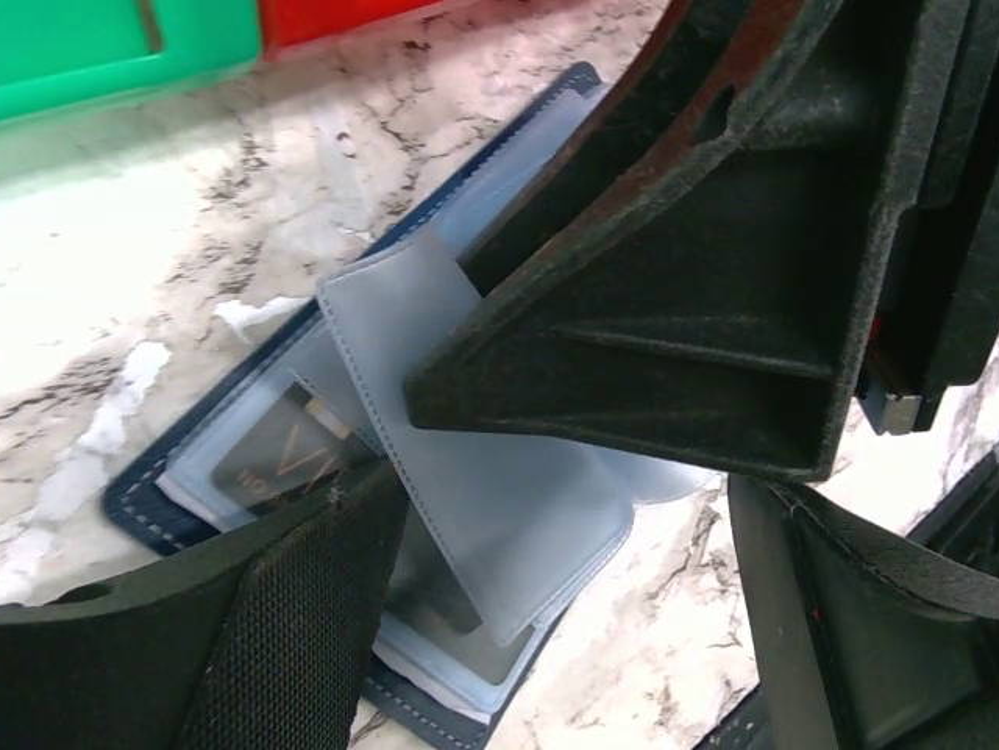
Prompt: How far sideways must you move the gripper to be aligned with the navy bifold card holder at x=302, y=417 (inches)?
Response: 2.2in left

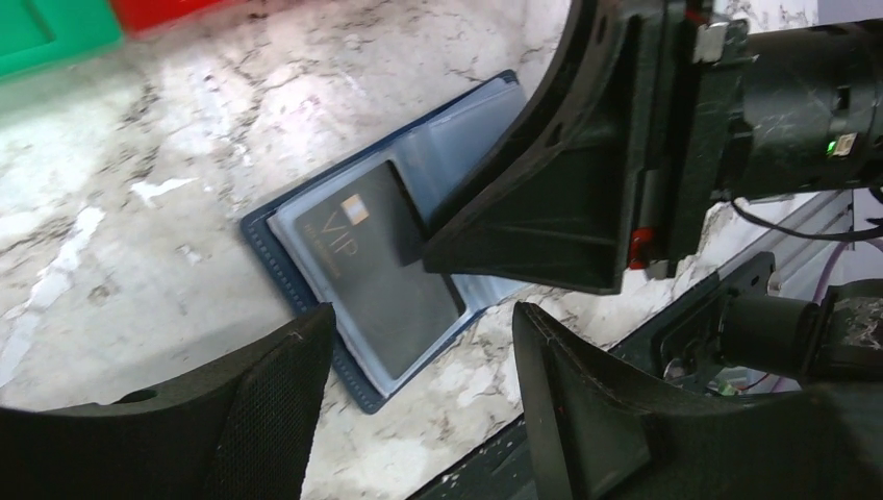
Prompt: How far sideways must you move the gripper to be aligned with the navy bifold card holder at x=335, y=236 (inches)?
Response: 1.5in left

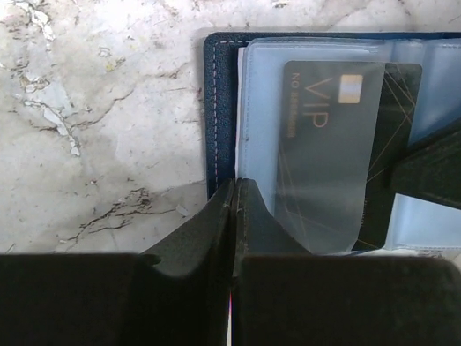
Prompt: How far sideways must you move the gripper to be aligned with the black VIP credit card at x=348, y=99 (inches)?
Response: 1.7in right

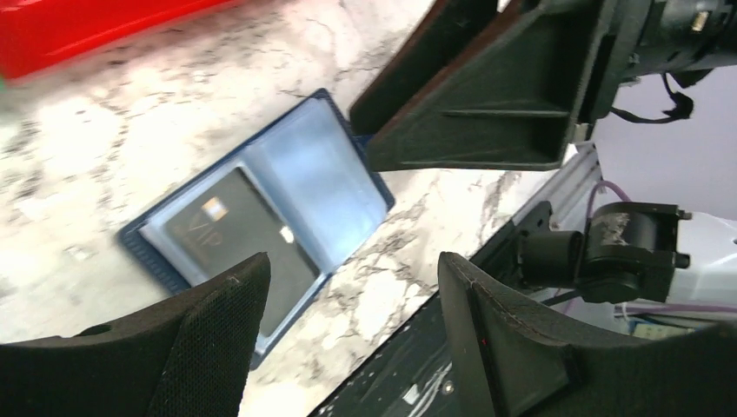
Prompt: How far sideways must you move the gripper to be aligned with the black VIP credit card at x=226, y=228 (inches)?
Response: 2.8in left

